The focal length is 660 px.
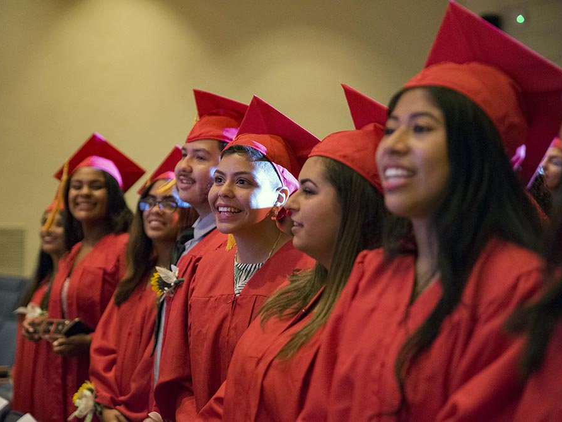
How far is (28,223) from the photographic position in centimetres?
699

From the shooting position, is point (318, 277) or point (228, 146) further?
point (228, 146)

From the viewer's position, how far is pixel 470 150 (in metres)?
1.33

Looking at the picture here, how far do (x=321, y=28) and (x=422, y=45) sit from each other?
872 mm

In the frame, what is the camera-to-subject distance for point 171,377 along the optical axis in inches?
101

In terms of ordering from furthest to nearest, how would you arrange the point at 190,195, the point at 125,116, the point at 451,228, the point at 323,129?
the point at 125,116, the point at 323,129, the point at 190,195, the point at 451,228

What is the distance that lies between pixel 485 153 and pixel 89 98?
586cm

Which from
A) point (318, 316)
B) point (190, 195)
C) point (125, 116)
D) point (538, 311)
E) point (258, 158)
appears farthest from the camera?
point (125, 116)

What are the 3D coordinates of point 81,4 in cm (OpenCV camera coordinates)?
(-202, -208, 667)

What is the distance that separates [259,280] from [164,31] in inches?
175

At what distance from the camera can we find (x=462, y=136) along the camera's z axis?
1331mm

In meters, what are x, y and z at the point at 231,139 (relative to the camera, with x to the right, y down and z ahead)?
(-0.23, -0.32, 2.98)

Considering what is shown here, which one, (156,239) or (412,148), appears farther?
(156,239)

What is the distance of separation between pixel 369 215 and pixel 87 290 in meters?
2.36

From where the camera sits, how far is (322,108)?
5401mm

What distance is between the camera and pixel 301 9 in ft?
18.1

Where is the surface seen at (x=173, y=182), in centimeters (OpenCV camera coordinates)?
(-56, -15, 345)

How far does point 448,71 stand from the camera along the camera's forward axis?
142 cm

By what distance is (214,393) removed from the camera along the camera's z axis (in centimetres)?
241

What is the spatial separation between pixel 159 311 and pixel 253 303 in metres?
0.78

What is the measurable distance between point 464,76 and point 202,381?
4.94 feet

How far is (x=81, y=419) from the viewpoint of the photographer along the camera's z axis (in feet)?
11.8
